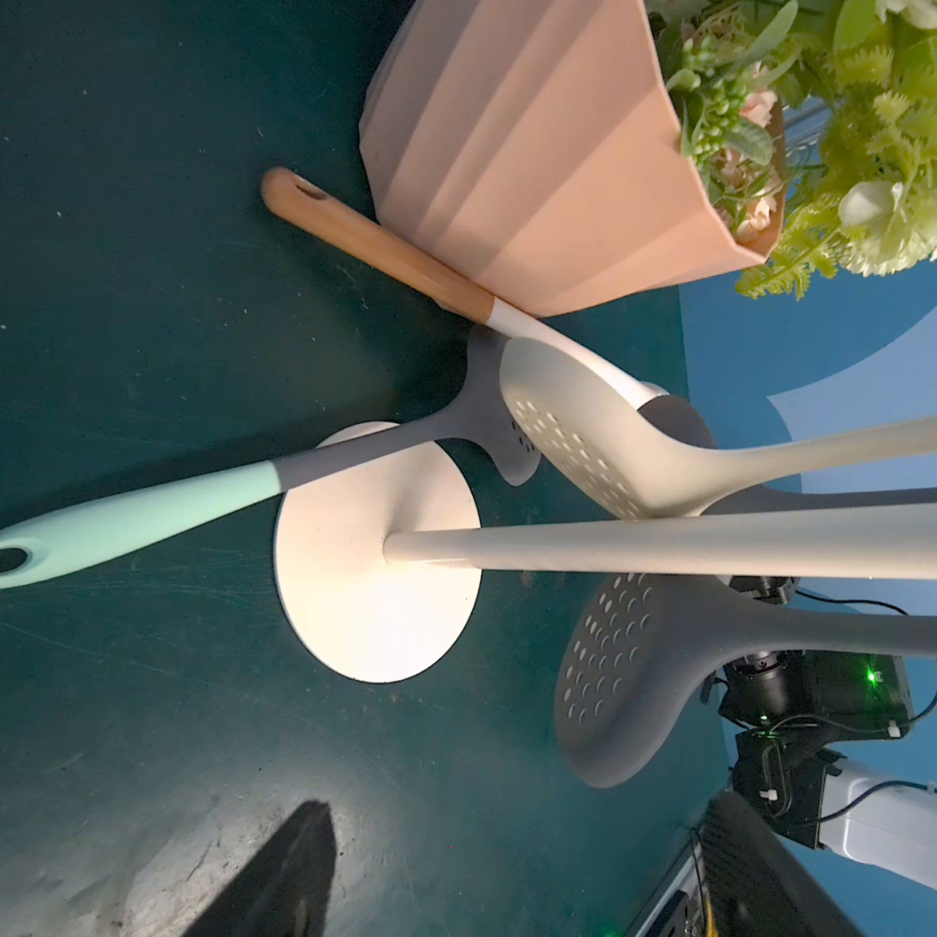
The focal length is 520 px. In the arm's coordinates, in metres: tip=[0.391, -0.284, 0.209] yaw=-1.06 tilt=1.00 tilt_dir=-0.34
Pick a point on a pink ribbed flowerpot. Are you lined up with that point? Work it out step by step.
Pink ribbed flowerpot: pixel (531, 173)
Spot straight below the gripper: (168, 681)
Offset right in the picture: about 0.085 m
Offset up in the picture: about 0.201 m
Picture right, in the arm's axes = (cos(yaw), sin(yaw)) = (cos(-1.06), sin(-1.06)) = (0.489, -0.872)
Picture up, in the arm's axes = (-sin(yaw), cos(yaw)) = (0.872, 0.489)
Move = offset right * picture right + offset up * picture up = 0.085 * (0.489, -0.872) + 0.201 * (0.872, 0.489) = (0.217, 0.024) m
Target = tip + move = (0.391, -0.284) + (0.217, 0.024) = (0.608, -0.260) m
Distance to move = sqrt(0.217^2 + 0.024^2) = 0.218 m
Lined up (within 0.02 m)? 0.218 >= 0.02, so no
